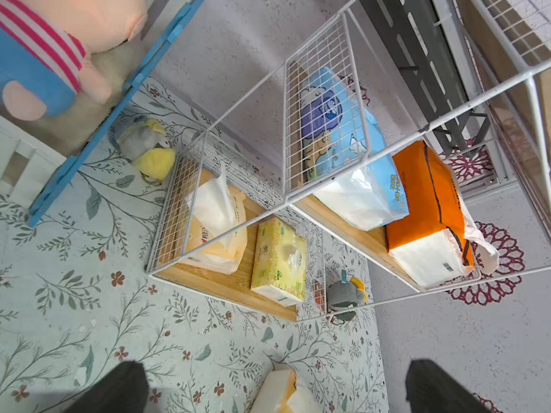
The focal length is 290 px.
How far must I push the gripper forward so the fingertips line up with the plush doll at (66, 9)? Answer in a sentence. Projected onto the approach axis, the distance from the fingertips to the plush doll at (66, 9) comes to 23.0cm.
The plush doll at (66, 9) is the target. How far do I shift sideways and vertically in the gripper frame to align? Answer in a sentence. It's 18.4cm to the left and 12.1cm up in the gripper's frame.
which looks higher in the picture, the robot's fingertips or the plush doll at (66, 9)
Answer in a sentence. The plush doll at (66, 9) is higher in the picture.
